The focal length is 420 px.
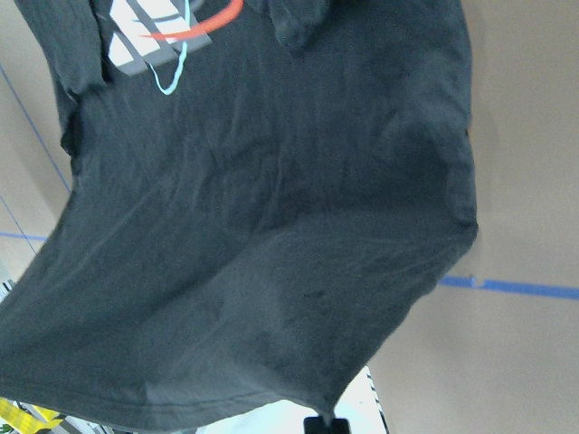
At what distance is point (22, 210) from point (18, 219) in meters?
0.07

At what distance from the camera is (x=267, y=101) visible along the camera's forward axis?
0.36 meters

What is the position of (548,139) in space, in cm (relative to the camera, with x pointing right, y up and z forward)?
(16.5, 4.9, 26.7)

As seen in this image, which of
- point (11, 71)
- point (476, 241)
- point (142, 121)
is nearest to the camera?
point (476, 241)

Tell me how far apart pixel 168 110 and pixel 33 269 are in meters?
0.29

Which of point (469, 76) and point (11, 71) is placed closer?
point (469, 76)

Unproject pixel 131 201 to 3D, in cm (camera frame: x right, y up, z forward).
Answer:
(-19.8, 1.8, 52.2)

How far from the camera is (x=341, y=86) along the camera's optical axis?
1.051 feet

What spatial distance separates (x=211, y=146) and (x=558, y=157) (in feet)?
0.98

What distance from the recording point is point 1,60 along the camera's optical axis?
2.183ft

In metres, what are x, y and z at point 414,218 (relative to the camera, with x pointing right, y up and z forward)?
(0.100, -0.002, 0.336)

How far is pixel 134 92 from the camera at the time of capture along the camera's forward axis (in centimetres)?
48.2

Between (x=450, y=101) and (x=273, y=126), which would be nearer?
(x=450, y=101)

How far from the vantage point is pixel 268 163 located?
39.4 cm

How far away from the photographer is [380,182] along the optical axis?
338mm

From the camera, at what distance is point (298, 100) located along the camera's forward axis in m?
0.35

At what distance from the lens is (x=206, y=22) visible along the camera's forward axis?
0.36 metres

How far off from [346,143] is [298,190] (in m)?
0.07

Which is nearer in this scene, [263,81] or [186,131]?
[263,81]

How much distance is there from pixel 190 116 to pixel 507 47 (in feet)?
0.95

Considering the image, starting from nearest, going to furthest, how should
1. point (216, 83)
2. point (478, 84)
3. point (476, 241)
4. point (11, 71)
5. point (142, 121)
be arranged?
point (478, 84) < point (476, 241) < point (216, 83) < point (142, 121) < point (11, 71)

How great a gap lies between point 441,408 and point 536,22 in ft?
1.25

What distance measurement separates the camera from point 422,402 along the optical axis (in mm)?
461
